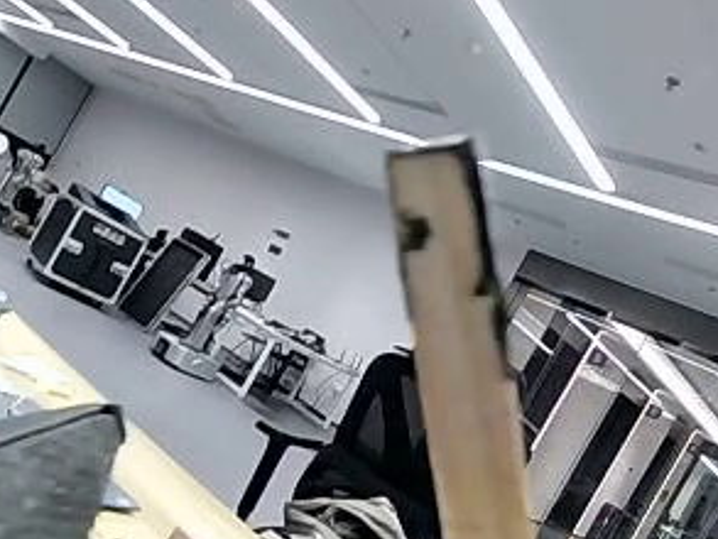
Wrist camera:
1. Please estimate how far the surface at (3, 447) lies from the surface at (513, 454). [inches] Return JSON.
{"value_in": 2.0}
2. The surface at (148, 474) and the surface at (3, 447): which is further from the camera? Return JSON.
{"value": "surface at (148, 474)"}
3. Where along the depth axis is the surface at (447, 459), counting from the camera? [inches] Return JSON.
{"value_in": 3.1}
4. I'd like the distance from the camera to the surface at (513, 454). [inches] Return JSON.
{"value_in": 3.1}
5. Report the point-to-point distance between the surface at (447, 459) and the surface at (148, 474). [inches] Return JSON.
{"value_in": 43.0}
